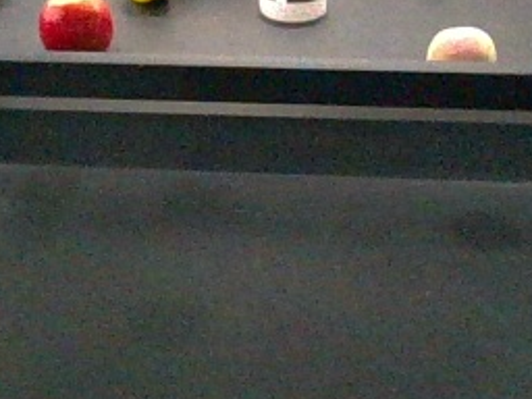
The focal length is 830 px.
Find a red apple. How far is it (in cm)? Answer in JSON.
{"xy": [73, 15], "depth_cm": 104.9}
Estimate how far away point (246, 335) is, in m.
0.663
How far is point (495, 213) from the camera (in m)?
0.779
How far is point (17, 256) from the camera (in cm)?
74.7
